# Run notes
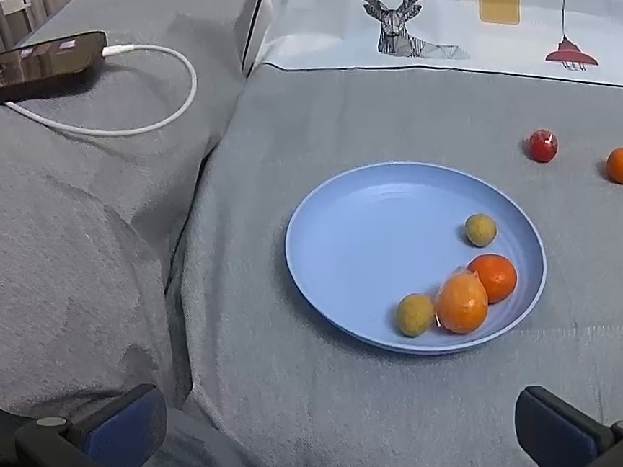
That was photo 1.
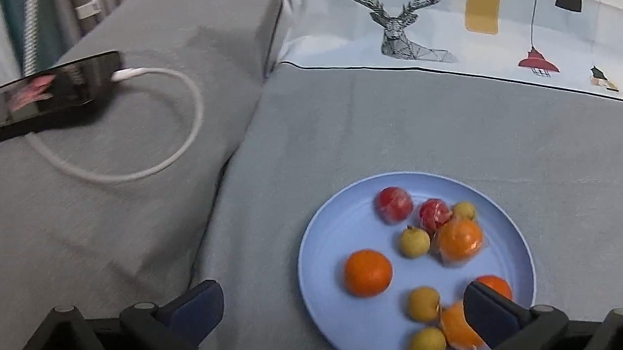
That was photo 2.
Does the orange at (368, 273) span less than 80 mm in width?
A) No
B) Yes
B
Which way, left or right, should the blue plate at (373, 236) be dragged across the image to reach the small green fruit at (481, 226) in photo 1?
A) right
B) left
A
